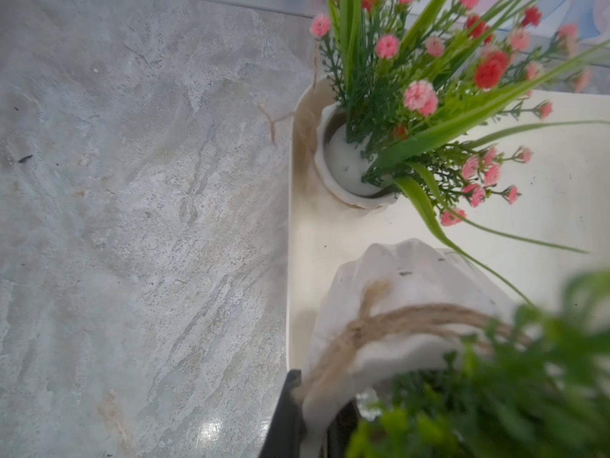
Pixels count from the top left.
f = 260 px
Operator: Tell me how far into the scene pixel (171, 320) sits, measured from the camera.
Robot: About 10.0 inches
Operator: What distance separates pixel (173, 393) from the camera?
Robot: About 9.8 inches
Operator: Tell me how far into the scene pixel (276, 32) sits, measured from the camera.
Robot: About 11.0 inches
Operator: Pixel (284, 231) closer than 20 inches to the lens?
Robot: Yes
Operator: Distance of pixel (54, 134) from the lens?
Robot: About 10.1 inches
